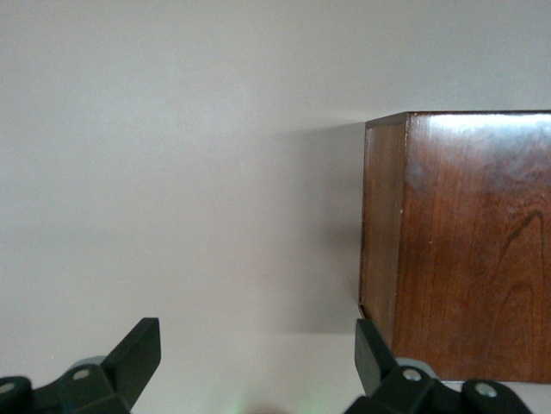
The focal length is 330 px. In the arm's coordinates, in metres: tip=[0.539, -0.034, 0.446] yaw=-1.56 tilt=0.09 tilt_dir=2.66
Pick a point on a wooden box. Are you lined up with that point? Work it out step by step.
Wooden box: at (456, 272)
Going straight down, the gripper lands at: (282, 204)
Offset right in the image ~ 0.216 m
Offset up in the image ~ -0.055 m
Image right, in the arm's axes = (cos(yaw), sin(yaw)) = (cos(-1.56), sin(-1.56)) = (0.011, -1.000)
Image up, in the arm's axes = (-sin(yaw), cos(yaw)) = (1.000, 0.011)
Move = offset right * image right + offset up * image up = 0.216 * (0.011, -1.000) + (-0.055) * (1.000, 0.011) = (-0.053, -0.217) m
Target = tip + move = (0.539, -0.034) + (-0.053, -0.217) = (0.486, -0.251) m
Distance to move = sqrt((-0.053)**2 + (-0.217)**2) = 0.223 m
Lined up (within 0.02 m)? 0.223 >= 0.02, so no
